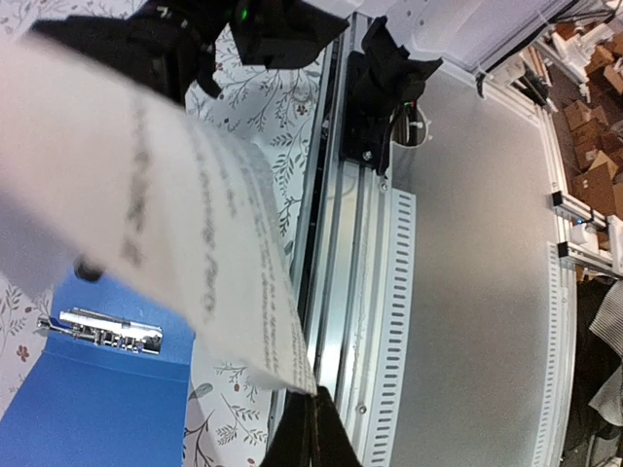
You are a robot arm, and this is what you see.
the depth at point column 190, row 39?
15.2 cm, roughly.
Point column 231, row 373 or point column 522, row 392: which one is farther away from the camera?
Point column 522, row 392 is the farther one.
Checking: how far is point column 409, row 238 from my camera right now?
Estimated at 41.6 cm.
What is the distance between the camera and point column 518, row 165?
54.4 cm.
